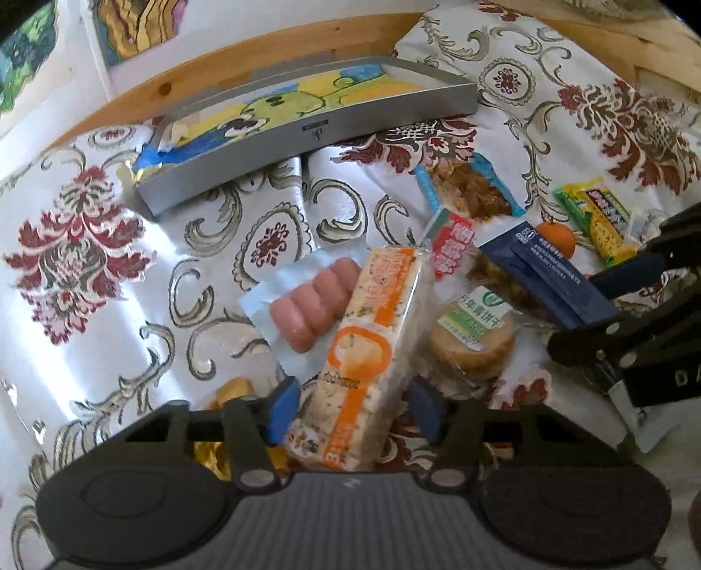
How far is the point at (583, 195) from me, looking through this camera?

9.0in

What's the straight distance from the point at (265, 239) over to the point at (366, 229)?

3.0in

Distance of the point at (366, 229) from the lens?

9.1in

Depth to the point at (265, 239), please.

9.2in

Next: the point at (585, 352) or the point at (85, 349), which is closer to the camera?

the point at (585, 352)

